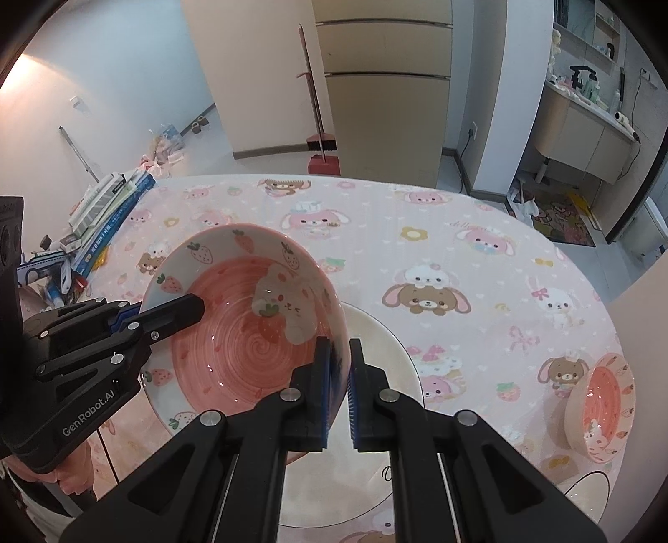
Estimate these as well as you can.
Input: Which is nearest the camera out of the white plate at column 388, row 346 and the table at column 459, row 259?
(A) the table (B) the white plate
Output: B
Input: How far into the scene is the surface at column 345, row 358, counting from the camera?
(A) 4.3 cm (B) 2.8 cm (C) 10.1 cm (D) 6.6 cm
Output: C
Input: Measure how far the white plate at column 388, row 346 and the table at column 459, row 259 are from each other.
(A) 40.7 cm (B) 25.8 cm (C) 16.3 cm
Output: C
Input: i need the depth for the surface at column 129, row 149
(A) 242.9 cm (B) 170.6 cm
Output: B
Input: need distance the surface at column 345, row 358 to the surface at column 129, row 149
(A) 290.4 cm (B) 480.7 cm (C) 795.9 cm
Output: A
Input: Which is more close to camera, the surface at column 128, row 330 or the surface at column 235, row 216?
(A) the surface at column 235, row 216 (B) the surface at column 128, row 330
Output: B
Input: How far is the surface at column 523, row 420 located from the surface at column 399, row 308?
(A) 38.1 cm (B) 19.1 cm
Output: B
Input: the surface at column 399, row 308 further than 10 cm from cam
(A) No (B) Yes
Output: B
